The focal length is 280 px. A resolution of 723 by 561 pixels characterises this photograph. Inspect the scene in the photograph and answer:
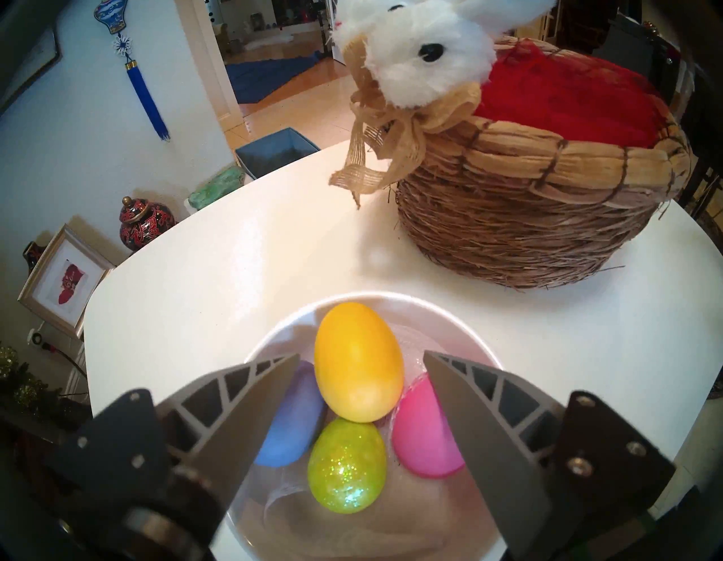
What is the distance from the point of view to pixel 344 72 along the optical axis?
288.0 centimetres

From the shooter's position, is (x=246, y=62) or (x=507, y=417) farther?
(x=246, y=62)

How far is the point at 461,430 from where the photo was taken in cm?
8.3

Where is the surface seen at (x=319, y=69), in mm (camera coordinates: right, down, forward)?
(-504, -2516, 3016)

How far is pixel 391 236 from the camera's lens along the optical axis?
24.5cm

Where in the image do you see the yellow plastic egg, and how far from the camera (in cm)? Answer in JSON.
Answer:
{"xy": [358, 361], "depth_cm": 11.2}

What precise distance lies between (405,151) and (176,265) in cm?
24.1

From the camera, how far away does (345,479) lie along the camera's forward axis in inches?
4.01

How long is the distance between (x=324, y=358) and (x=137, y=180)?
1.335 m

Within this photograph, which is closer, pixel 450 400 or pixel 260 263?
pixel 450 400

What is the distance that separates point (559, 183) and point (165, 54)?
135.6 centimetres

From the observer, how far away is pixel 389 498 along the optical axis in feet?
0.382

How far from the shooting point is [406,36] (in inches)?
3.81

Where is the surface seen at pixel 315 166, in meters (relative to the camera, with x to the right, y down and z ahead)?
(-0.055, -0.136, 0.322)

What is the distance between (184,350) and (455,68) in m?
0.246

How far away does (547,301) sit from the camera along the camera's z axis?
194 mm

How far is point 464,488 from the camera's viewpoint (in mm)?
112

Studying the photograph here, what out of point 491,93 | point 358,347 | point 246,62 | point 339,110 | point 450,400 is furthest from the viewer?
point 246,62
